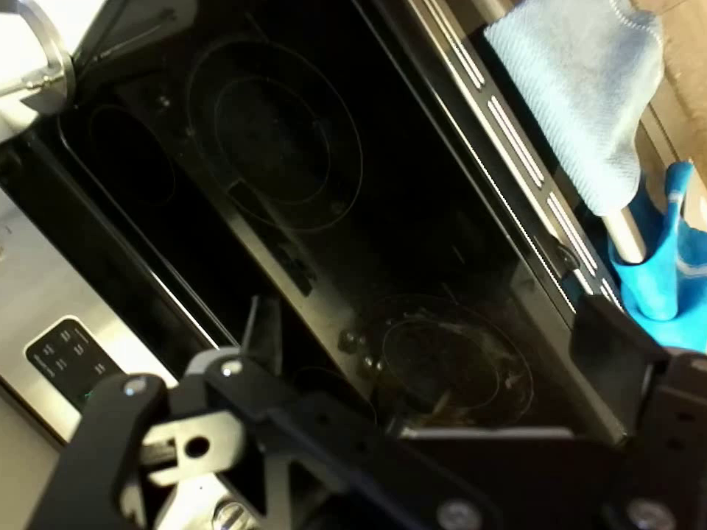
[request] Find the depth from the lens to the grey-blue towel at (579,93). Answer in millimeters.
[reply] 519 millimeters
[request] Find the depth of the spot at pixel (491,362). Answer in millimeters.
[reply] 645 millimeters
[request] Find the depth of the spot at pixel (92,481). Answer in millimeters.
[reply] 82 millimeters
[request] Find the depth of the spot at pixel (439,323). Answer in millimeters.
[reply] 645 millimeters
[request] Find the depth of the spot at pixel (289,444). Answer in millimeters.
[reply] 89 millimeters
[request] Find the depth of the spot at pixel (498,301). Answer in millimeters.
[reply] 584 millimeters
